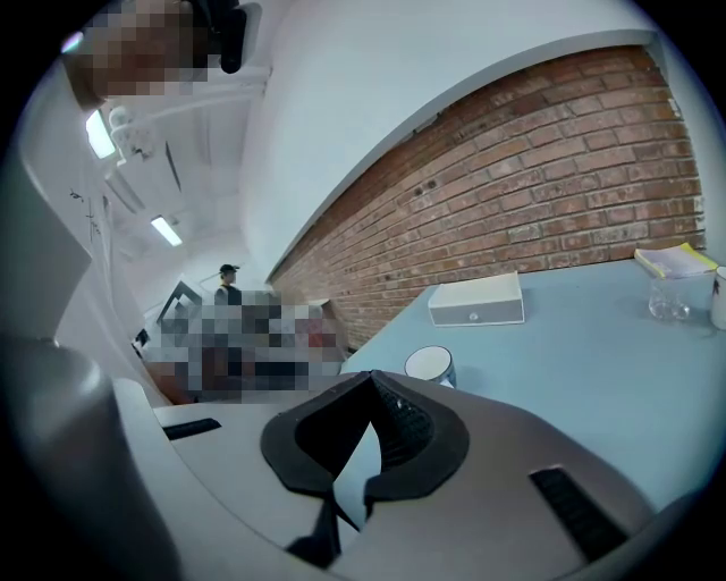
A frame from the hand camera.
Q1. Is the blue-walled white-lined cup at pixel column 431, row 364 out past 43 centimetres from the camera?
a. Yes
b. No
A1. b. No

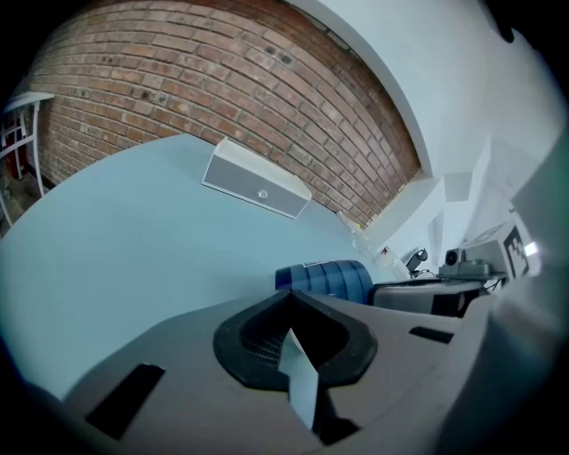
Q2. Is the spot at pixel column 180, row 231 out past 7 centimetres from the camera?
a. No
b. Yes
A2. b. Yes

